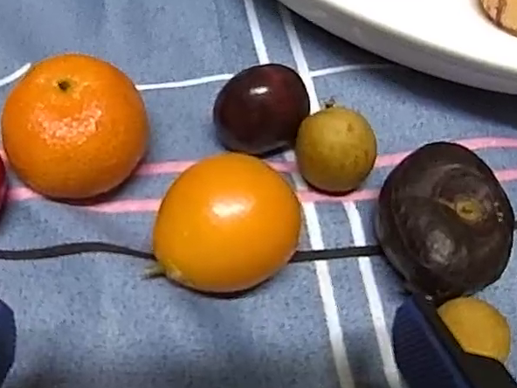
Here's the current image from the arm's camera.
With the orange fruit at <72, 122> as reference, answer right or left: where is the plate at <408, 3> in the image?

right

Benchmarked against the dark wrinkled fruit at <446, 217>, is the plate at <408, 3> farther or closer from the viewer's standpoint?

farther

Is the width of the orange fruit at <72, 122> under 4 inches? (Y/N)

Y.

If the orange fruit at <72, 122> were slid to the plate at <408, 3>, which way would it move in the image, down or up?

up

